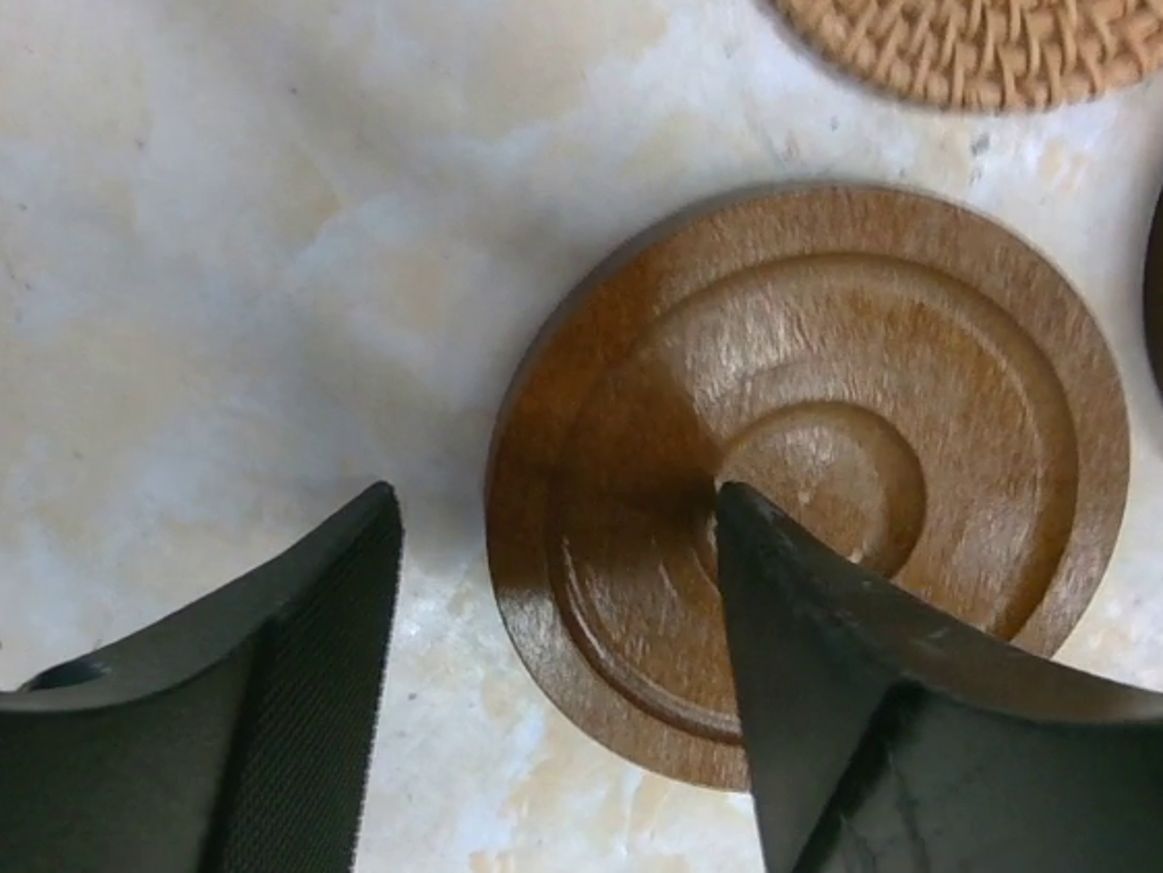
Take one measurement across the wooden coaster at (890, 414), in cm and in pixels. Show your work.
Actual size ~ 10.7 cm
Opposite edges: (495, 596), (1096, 332)
Apparent size = sqrt((1096 - 495)**2 + (596 - 332)**2) = 656 px
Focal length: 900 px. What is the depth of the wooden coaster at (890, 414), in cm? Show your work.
Distance = focal length * actual size / apparent size = 900 * 10.7 / 656 = 14.7 cm
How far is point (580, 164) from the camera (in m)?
0.141
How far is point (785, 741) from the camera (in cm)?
10.7
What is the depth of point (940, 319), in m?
0.143
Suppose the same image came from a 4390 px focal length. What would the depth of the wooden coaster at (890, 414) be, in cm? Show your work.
Distance = focal length * actual size / apparent size = 4390 * 10.7 / 656 = 71.6 cm
